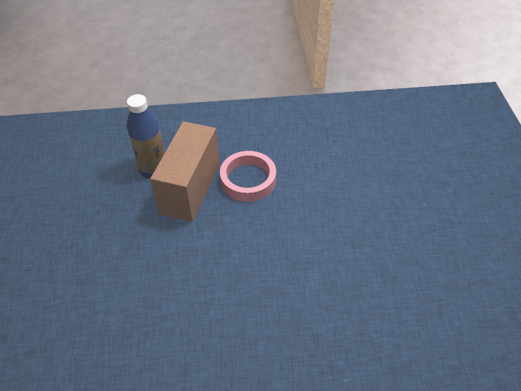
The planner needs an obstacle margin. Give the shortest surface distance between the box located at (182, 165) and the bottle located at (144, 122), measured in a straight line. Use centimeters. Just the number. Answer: 2.7
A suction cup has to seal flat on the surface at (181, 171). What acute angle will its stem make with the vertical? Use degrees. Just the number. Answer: 0
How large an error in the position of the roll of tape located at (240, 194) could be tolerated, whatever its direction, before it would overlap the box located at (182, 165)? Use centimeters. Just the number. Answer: 1.2
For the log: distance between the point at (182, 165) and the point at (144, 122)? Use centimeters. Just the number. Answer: 9.6
